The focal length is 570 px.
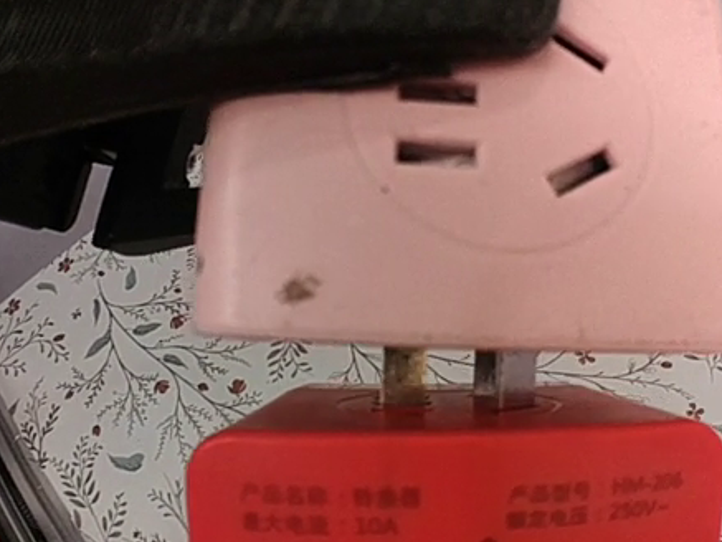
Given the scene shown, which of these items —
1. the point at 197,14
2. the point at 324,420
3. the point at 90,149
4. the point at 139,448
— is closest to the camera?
the point at 197,14

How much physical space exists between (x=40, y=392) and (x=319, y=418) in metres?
0.40

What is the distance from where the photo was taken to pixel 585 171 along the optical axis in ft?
0.16

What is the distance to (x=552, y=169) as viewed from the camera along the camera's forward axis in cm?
5.0

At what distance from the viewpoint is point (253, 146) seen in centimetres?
5.0

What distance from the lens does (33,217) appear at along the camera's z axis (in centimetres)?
10.4

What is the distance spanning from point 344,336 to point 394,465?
0.01 meters

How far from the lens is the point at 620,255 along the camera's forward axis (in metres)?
0.05

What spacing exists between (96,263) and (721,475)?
502mm

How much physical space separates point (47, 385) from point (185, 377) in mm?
122

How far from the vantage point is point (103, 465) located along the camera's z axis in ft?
1.09

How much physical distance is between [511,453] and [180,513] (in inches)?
12.22

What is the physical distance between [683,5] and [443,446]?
54 millimetres

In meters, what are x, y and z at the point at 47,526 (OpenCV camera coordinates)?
(-0.208, 0.165, 0.305)

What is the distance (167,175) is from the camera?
11.5cm

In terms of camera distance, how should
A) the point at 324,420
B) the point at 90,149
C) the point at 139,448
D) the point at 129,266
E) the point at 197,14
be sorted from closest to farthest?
1. the point at 197,14
2. the point at 324,420
3. the point at 90,149
4. the point at 139,448
5. the point at 129,266

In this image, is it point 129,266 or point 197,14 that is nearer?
point 197,14

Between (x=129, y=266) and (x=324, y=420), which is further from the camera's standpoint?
(x=129, y=266)

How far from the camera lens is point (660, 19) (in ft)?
0.17

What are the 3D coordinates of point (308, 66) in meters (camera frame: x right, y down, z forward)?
(-0.005, -0.018, 0.046)

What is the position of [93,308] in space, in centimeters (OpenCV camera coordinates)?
(-22.2, 2.9, 43.1)

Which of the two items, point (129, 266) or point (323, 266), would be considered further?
point (129, 266)

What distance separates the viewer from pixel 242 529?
0.174 ft
